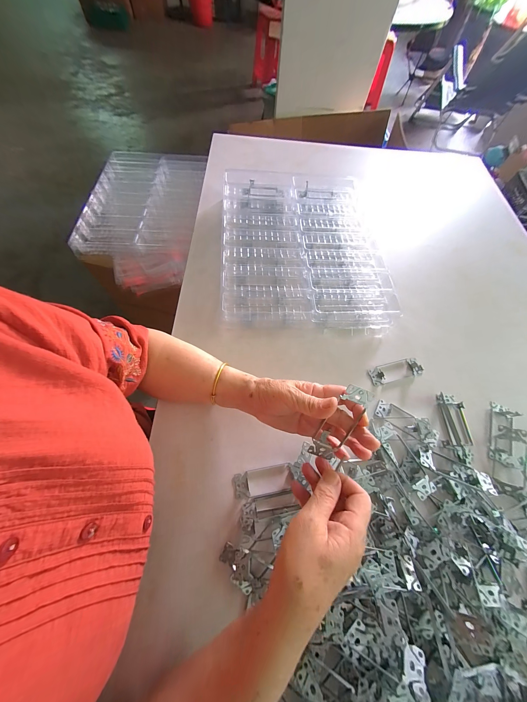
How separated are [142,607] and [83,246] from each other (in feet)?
2.491

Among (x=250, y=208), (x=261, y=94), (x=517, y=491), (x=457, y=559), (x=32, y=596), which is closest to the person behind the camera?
(x=32, y=596)

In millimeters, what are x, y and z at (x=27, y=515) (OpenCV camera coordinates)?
(-173, 120, 169)

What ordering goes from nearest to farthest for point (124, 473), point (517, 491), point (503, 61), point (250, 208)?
1. point (124, 473)
2. point (517, 491)
3. point (250, 208)
4. point (503, 61)

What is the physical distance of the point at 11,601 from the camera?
0.155 m

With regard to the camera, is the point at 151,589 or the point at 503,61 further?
the point at 503,61

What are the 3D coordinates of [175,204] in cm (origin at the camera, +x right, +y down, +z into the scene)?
(-26.4, -44.3, 69.7)

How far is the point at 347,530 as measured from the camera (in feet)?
0.714

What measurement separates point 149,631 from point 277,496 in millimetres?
212

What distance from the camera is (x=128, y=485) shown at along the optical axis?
233mm

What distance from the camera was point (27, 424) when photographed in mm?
175

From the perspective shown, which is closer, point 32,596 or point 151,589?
point 32,596

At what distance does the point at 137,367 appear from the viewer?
0.336 meters

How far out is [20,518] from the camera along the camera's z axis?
0.543 feet

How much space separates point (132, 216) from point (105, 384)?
1.980ft

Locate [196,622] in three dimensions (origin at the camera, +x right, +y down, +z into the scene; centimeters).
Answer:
(-8.2, 33.0, 28.1)

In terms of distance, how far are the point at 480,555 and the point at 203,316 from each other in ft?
1.838

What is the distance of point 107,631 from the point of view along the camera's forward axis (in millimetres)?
190

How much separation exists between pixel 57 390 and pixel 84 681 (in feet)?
0.718

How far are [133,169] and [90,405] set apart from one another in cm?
85.6

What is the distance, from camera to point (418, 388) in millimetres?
428

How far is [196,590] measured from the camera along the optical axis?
0.297m

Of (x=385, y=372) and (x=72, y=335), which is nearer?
(x=72, y=335)
